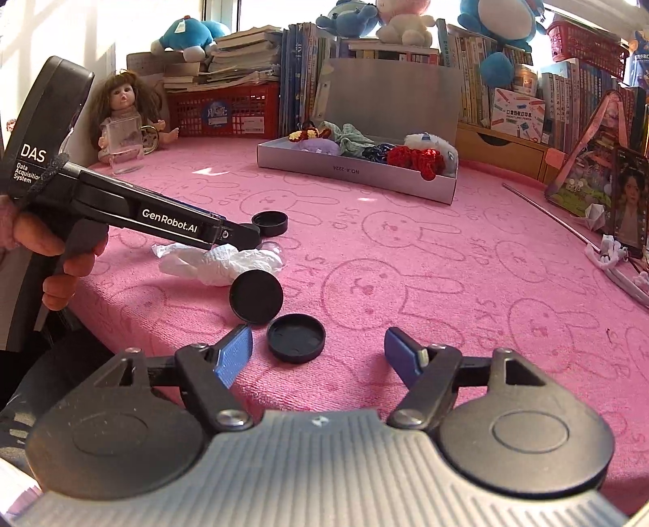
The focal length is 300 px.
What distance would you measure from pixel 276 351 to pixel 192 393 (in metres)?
0.090

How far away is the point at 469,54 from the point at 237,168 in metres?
0.563

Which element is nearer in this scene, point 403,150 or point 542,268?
point 542,268

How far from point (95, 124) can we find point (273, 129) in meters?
0.447

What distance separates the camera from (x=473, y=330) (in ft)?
0.582

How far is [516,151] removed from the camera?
50.5 cm

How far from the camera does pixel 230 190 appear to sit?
373mm

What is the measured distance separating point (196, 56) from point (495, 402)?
34.96 inches

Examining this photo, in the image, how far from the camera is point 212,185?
386 millimetres

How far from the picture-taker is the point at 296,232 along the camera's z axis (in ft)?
0.912

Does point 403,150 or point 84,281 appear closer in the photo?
point 84,281

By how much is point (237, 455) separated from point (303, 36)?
29.47 inches

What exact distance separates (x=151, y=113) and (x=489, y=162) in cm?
79.3

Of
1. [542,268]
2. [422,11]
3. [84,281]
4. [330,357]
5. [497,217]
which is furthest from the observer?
[422,11]

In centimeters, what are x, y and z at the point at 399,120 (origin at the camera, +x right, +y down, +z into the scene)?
(16.4, -28.7, 57.2)

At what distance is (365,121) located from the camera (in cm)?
59.9

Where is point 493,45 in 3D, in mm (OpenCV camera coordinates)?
(385, -474, 466)

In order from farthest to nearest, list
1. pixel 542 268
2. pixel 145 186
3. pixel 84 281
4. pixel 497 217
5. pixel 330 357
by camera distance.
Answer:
1. pixel 145 186
2. pixel 497 217
3. pixel 542 268
4. pixel 84 281
5. pixel 330 357

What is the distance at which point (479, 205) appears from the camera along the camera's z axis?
0.373 metres

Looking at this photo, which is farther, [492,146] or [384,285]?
[492,146]

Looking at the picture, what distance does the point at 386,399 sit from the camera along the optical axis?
137mm

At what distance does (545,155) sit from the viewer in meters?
0.477

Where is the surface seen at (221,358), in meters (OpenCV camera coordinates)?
(-0.036, 0.037, 0.101)
